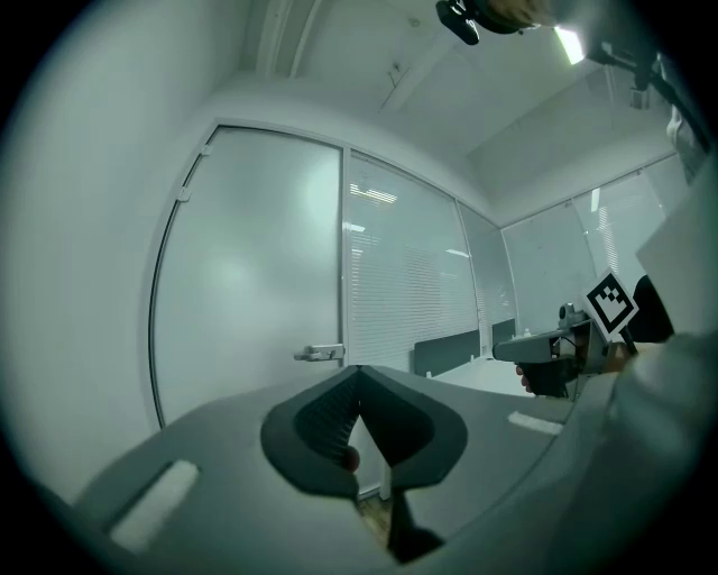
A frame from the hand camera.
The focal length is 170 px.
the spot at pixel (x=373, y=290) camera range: 89 centimeters
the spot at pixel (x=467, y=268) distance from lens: 135 centimeters
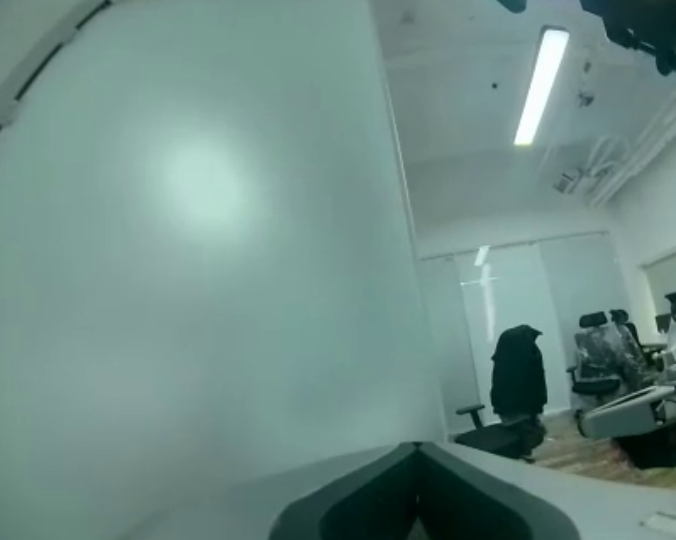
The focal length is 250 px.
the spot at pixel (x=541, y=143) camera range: 249 centimeters
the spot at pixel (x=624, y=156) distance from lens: 177 centimeters
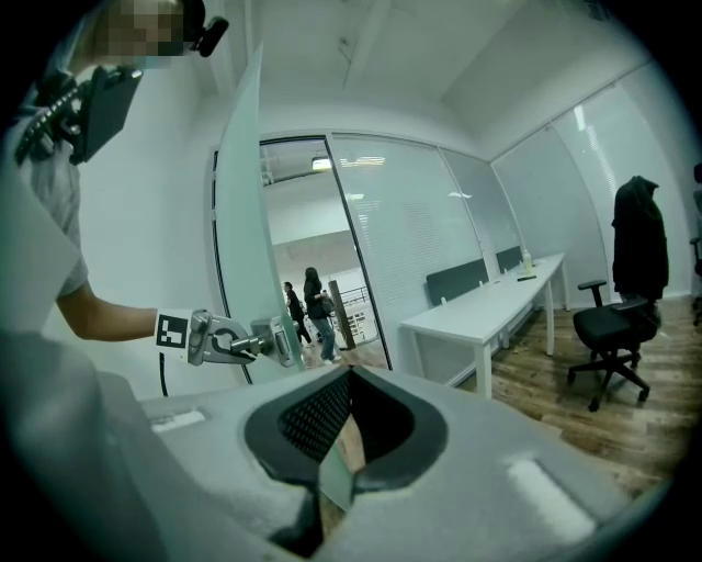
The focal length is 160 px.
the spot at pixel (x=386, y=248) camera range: 110 centimeters
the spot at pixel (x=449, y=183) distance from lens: 139 centimeters
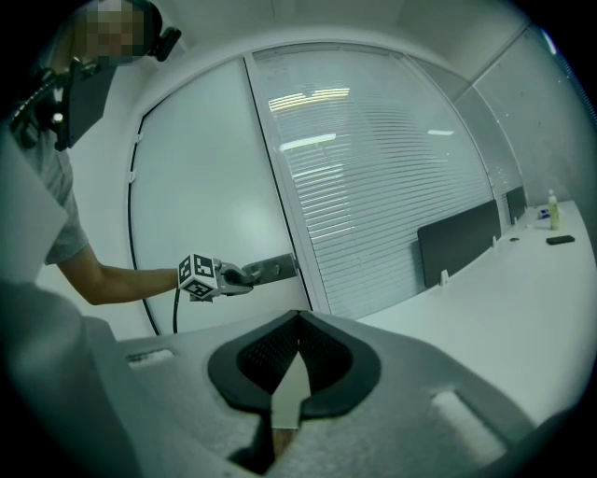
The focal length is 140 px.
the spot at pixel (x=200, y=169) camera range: 48 centimeters
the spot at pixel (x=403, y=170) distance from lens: 46 centimeters
